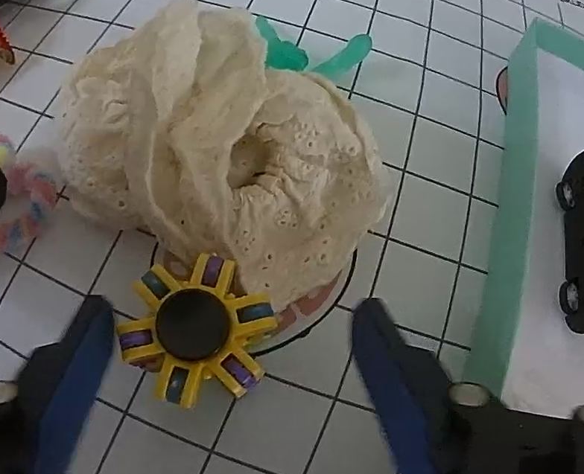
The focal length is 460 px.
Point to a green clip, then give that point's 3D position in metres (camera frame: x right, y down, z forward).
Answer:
[289, 53], at (0.000, -0.074, 0.176)

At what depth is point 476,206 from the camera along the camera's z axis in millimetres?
179

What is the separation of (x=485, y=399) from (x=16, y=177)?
6.52 inches

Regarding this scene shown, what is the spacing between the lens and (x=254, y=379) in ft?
0.409

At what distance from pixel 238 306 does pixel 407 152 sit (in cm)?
10.4

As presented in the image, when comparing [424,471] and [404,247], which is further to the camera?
[404,247]

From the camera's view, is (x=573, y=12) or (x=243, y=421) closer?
(x=243, y=421)

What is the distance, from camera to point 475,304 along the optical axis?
16.3cm

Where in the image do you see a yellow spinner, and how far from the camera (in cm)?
(195, 328), 12.0 cm

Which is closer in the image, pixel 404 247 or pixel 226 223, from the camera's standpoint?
pixel 226 223

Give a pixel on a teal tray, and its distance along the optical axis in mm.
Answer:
(519,120), 182 mm

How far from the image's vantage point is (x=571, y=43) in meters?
0.187

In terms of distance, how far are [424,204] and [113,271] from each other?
12.1 centimetres

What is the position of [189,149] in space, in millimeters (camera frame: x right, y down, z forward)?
(-29, -24, 124)

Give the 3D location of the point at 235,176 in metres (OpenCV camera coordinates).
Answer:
(-0.018, -0.019, 0.143)

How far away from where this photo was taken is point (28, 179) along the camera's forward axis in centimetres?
15.3

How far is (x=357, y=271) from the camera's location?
164 millimetres

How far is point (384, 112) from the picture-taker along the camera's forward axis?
0.628ft

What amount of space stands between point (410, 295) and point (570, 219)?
0.077 m

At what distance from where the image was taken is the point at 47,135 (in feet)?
0.557

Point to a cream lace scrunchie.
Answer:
(221,149)
